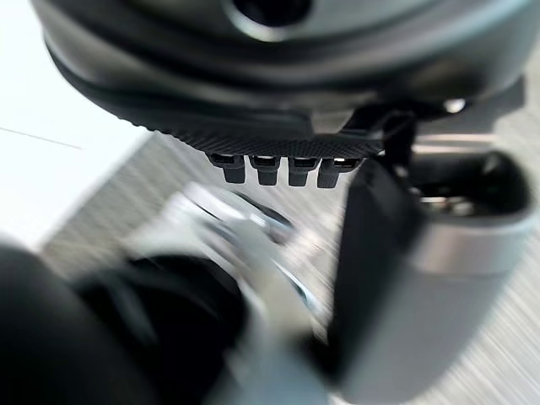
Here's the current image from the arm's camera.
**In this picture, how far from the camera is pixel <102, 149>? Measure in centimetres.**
The camera is 61.9 cm from pixel <102, 149>.

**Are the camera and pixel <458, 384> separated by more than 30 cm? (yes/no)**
yes

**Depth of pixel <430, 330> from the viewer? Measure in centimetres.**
5.5 cm or so.

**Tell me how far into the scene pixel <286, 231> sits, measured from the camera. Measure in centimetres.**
64.8 cm, roughly.

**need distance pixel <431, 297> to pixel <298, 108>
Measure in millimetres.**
About 45 mm.

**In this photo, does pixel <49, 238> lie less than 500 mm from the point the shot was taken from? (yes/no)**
no

